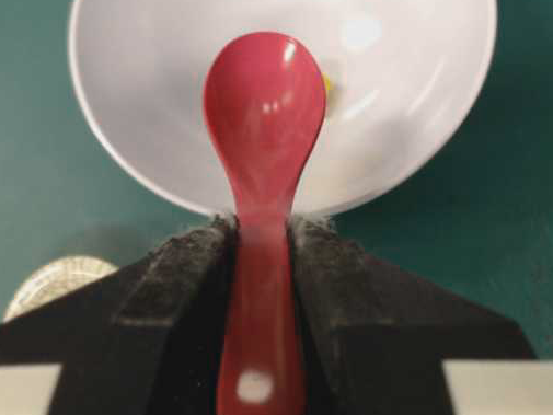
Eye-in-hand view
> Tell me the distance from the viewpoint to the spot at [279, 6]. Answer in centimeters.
Close to 32.4 cm.
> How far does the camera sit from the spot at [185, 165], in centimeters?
Maybe 27.0 cm.
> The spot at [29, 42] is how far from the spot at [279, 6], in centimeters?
They're about 12.5 cm apart.
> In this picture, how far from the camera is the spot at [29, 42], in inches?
13.6 in or so.
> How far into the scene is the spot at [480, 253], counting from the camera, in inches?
It's about 11.8 in away.
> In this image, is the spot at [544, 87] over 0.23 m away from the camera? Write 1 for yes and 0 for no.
1
